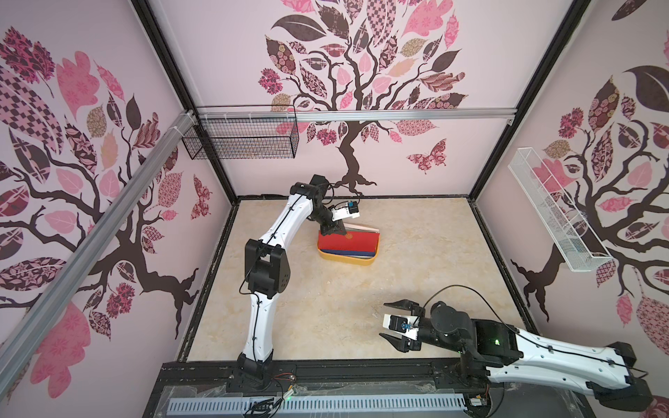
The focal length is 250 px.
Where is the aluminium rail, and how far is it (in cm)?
(68, 283), 48.6 cm
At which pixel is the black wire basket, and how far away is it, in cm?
(203, 141), 100.1 cm
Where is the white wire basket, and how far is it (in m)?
(569, 233), 0.760 m
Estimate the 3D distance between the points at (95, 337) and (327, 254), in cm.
65.8
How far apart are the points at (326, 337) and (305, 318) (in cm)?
9.7
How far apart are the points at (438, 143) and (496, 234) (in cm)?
48.2
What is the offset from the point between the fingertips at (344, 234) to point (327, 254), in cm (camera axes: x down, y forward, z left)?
8.0, 5.9, 6.2
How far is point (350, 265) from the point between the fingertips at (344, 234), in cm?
15.3
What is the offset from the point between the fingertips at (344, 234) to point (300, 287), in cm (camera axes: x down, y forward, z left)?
20.4, 3.9, 16.2
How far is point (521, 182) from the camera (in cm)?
89.2
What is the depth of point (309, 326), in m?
0.852
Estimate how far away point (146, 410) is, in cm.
70.8
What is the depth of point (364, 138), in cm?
106.4
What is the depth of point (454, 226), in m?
1.137
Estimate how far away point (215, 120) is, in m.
0.932
